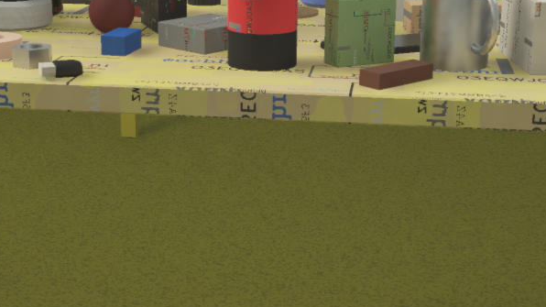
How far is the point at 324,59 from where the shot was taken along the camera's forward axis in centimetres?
111.8

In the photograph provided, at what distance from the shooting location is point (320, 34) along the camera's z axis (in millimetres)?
1286

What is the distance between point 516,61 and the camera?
44.15 inches

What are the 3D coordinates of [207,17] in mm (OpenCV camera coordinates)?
(-79, -164, 1223)

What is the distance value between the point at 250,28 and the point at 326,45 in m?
0.095

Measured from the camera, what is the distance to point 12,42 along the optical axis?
1124 mm

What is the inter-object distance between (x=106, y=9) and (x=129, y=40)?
10.2 centimetres

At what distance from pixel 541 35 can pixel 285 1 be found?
0.273 metres

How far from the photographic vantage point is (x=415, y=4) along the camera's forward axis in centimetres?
128.1

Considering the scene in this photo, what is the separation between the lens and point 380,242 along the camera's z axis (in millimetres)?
2624

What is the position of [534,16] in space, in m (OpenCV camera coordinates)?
(0.274, -0.143, 1.052)

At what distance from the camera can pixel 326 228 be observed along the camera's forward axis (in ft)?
8.902

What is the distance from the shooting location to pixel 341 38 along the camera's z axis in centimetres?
108.8

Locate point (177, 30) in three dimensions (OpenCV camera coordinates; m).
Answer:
(-0.111, -0.143, 1.175)

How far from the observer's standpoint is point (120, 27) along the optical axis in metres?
1.247
